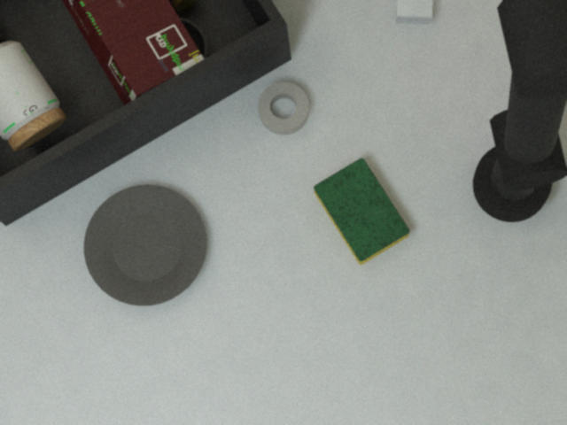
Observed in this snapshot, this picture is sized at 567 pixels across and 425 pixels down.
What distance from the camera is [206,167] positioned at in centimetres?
159.4

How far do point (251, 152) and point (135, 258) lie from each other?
187mm

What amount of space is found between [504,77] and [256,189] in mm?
329

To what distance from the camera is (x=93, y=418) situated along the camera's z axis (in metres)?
1.533

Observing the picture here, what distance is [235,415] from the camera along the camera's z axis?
60.05 inches

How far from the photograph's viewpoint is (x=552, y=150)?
136.1 cm

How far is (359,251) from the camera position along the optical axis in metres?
1.534

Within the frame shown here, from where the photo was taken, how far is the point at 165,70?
4.983 feet

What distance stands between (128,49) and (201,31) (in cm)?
12.3

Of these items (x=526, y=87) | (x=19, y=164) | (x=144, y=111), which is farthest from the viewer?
(x=19, y=164)

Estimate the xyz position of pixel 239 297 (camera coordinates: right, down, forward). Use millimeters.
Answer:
(-52, 100, 1556)

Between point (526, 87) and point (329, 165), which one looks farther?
point (329, 165)

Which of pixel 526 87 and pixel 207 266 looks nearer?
pixel 526 87

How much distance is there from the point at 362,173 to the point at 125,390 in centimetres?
37.5

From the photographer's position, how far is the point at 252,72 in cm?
158.2

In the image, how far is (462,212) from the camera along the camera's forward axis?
1566mm

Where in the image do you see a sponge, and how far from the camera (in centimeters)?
(361,211), 154.4 centimeters

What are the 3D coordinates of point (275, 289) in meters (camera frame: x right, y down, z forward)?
(-0.009, 0.091, 1.556)
